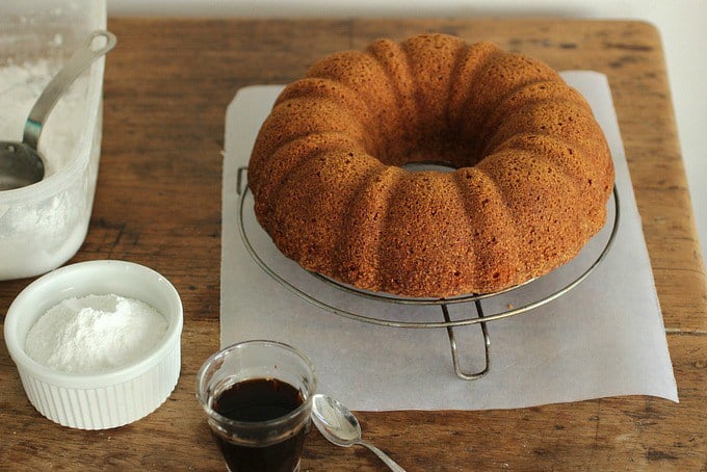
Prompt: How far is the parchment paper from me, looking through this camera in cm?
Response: I'd estimate 89.0 centimetres.

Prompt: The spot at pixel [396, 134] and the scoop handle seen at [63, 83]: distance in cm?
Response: Estimated: 22.6 centimetres.

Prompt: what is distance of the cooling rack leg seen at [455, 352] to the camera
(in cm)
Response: Depth: 87.2 centimetres.

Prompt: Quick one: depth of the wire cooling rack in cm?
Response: Maybe 86.5 centimetres.

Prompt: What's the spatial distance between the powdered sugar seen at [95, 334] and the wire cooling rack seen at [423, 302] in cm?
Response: 19.8 centimetres or so.

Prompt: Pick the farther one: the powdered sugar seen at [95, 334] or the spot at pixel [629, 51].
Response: the spot at pixel [629, 51]

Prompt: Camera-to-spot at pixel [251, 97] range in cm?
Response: Its depth is about 107.8 centimetres.

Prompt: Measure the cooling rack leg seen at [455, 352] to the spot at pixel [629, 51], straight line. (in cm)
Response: I'd say 37.4 centimetres.

